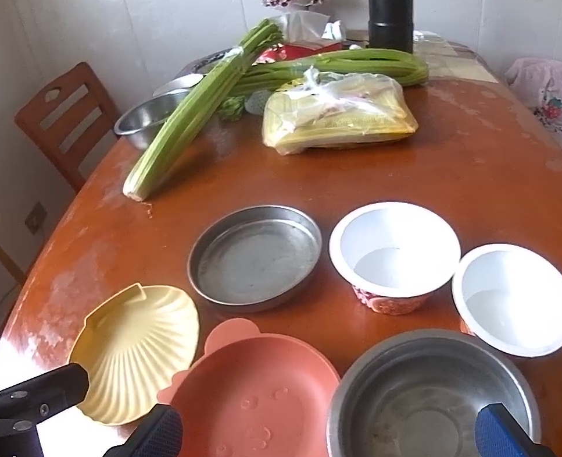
Question: Find the depth of point (89, 84). [meters]
Answer: 1.156 m

Question: Is distance camera to point (217, 181) smaller than 1 m? Return a boolean.
Answer: true

Question: Estimate depth: point (129, 316). [meters]
Answer: 0.343 m

Question: How far does point (544, 118) lie from the point of view of this shot, in meters?
Answer: 1.017 m

